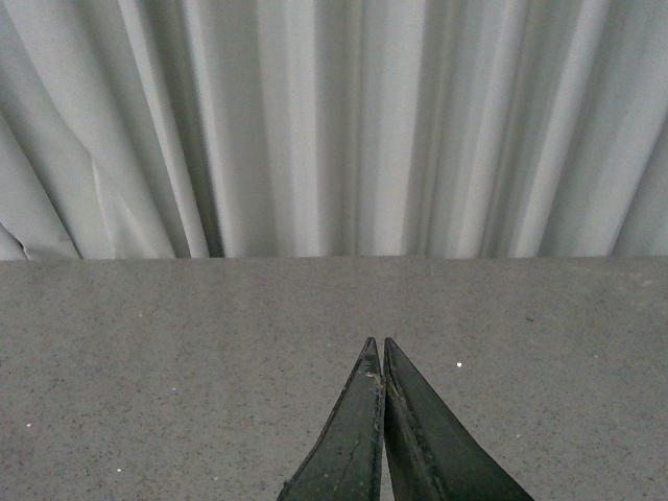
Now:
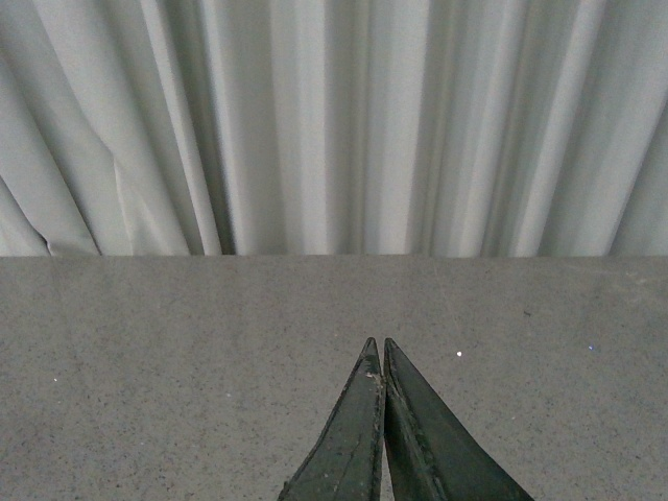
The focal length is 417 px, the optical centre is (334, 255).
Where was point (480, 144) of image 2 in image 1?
[480, 141]
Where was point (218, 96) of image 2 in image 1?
[202, 91]
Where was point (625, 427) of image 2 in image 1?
[637, 445]
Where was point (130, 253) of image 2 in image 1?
[112, 256]
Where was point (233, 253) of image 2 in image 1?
[221, 255]
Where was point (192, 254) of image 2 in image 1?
[177, 256]
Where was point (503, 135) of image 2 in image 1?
[504, 131]
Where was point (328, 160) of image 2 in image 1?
[319, 158]
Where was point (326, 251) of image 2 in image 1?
[318, 252]
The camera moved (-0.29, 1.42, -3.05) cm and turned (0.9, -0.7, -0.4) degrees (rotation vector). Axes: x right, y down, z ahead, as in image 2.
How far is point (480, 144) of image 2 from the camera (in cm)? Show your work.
Same point in image 1: (480, 141)
Lens distortion: small
Without the rotation = (480, 141) rotated by (-0.9, 0.7, 0.4) degrees = (486, 149)
Parallax in x = 486 − 480 = 6 px, too small to triangulate
Depth by eye ≈ 61.4 cm
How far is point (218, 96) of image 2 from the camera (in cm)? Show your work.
Same point in image 1: (202, 91)
Lens distortion: small
Without the rotation = (202, 91) rotated by (-0.9, 0.7, 0.4) degrees = (209, 98)
Parallax in x = 209 − 218 = -9 px, too small to triangulate
Depth by eye ≈ 58.1 cm
